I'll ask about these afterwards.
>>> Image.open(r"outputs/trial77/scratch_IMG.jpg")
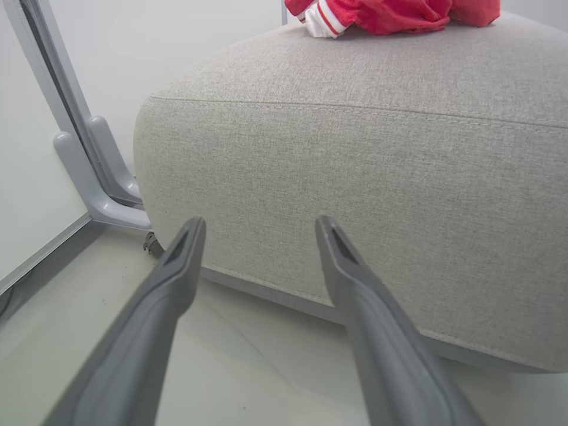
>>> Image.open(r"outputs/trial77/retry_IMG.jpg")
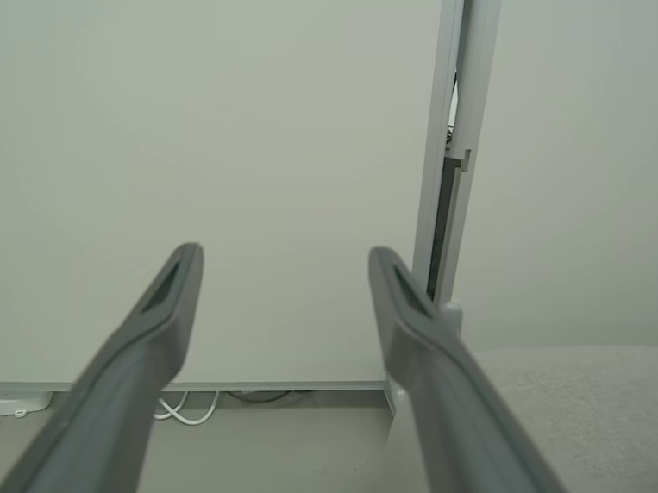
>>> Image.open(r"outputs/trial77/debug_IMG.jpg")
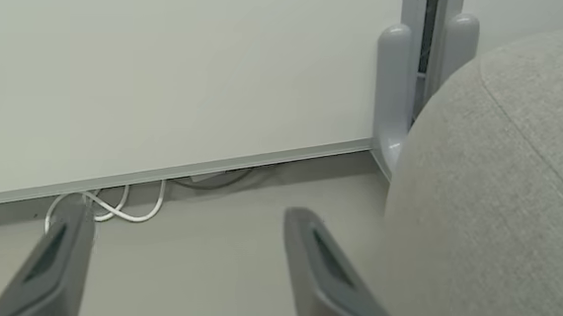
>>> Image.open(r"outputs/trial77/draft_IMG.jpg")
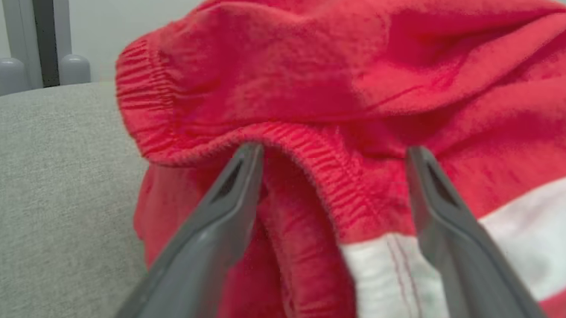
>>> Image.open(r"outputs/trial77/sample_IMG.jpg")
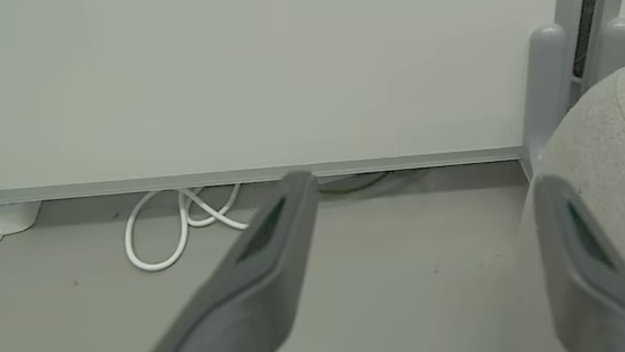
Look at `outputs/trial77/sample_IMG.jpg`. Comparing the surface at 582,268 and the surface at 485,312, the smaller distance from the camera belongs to the surface at 582,268.
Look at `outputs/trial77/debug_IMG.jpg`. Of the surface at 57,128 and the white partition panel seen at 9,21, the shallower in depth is the white partition panel seen at 9,21.
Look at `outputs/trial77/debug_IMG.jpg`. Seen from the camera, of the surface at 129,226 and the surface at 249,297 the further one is the surface at 129,226.
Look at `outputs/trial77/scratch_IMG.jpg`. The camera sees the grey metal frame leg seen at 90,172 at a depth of 548 mm.
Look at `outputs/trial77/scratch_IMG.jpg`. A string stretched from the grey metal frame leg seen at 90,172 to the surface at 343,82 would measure 530 mm.
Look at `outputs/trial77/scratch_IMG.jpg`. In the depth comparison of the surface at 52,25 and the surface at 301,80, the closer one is the surface at 301,80.
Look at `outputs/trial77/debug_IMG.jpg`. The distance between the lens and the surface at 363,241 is 671 mm.
